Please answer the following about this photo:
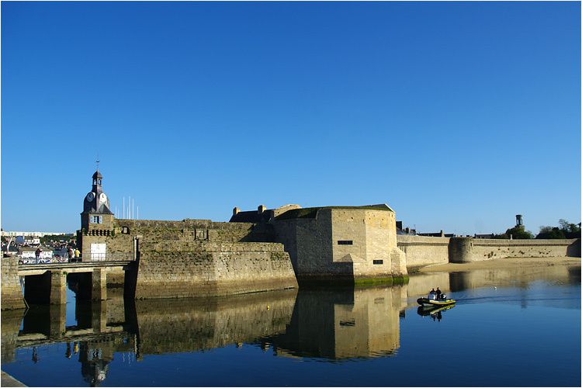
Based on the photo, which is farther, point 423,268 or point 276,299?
point 423,268

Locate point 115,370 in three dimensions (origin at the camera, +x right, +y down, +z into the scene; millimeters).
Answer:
(-5706, 5731, 16172)

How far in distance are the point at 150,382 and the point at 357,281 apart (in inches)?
1118

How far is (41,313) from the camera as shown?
27281 mm

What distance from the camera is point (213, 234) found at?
42.3 meters

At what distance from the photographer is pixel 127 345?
64.7 feet

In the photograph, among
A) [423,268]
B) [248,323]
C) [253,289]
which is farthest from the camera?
[423,268]

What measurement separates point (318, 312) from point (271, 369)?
1180cm

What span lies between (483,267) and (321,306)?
4456 cm

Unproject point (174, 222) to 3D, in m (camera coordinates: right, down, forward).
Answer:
(-9.64, 2.34, 41.12)

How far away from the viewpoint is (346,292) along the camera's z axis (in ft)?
121

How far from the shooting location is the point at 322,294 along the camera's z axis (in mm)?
35844

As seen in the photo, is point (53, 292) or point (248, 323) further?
point (53, 292)

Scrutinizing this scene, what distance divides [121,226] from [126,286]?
658 centimetres

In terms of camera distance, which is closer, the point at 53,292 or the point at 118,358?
the point at 118,358

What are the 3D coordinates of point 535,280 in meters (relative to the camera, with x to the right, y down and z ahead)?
(22.98, 8.15, 46.91)

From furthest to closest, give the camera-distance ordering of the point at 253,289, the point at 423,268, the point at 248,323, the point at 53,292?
the point at 423,268, the point at 253,289, the point at 53,292, the point at 248,323

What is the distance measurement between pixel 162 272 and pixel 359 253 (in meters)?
17.3

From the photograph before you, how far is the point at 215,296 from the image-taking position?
1314 inches

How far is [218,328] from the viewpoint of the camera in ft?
75.2

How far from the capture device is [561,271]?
61.4 meters

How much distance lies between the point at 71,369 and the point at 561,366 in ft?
51.7

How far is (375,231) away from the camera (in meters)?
43.9
